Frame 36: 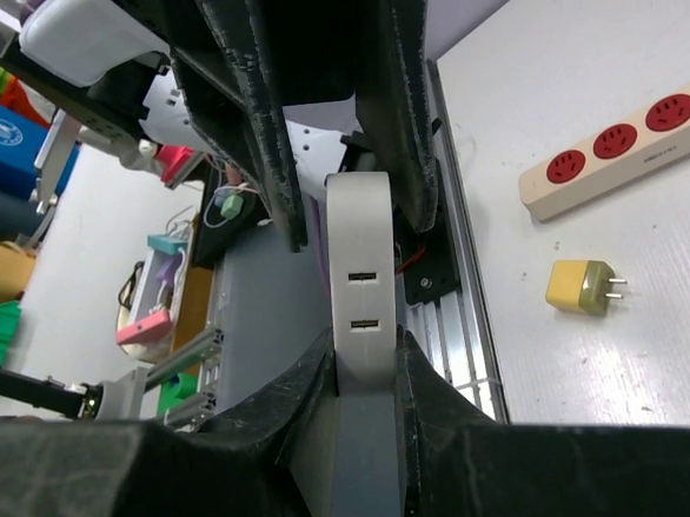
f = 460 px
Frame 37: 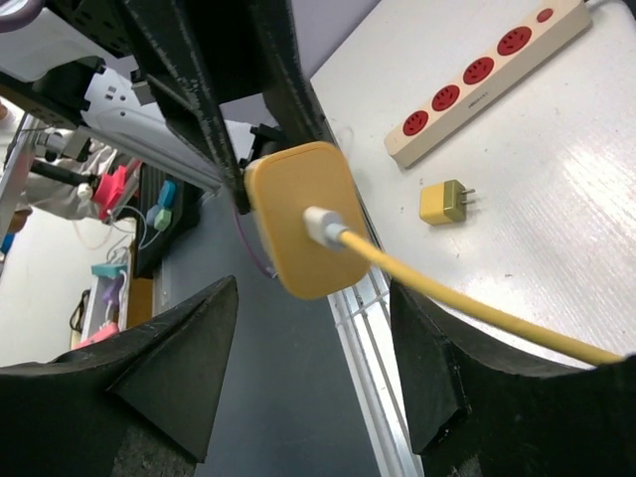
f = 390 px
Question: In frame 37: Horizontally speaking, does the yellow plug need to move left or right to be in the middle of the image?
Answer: left

